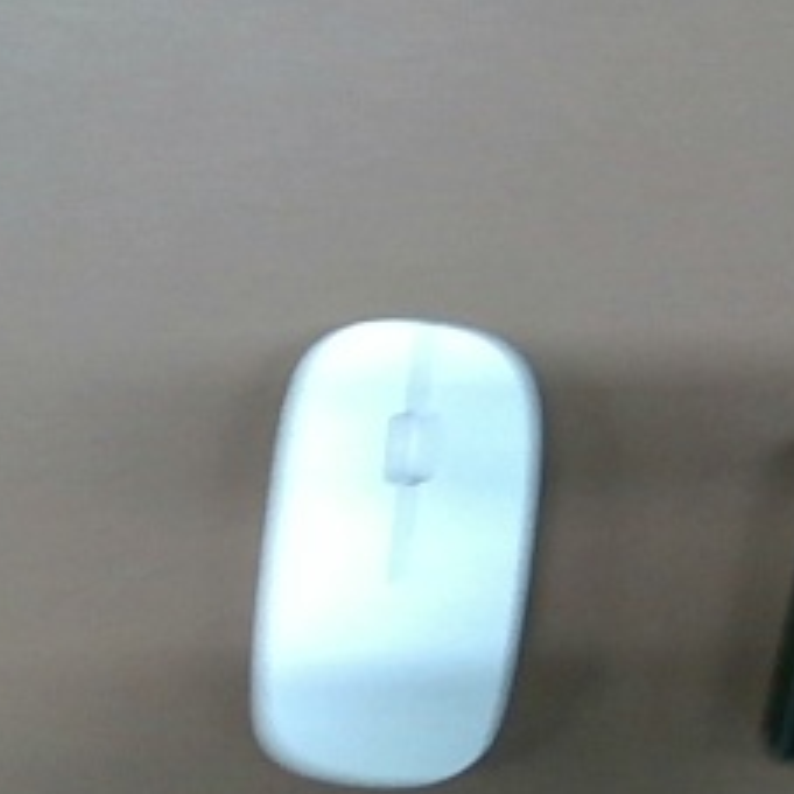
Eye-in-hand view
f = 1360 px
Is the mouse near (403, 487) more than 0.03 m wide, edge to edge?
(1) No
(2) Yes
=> (2) Yes
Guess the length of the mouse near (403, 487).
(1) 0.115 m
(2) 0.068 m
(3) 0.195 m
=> (1) 0.115 m
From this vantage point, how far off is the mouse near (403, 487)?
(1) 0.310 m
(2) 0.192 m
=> (1) 0.310 m
